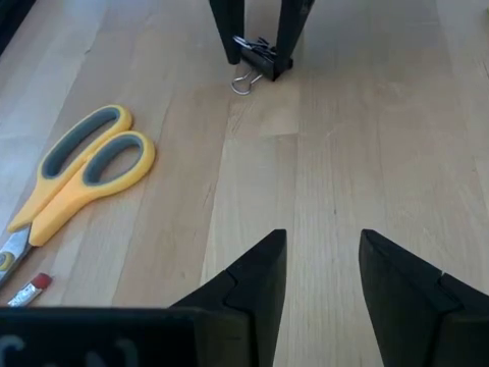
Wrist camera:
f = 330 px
1. How do I reposition the tool tip sideways and up or down so it's aimed at the black binder clip at (267, 57) (m)?
0.028 to the left; 0.061 up
2. How far across, left or right, is the scissors from the jaws (m)?
0.148 to the left
3. What depth does the camera see the scissors at (m)? Leave out the unit.
0.202
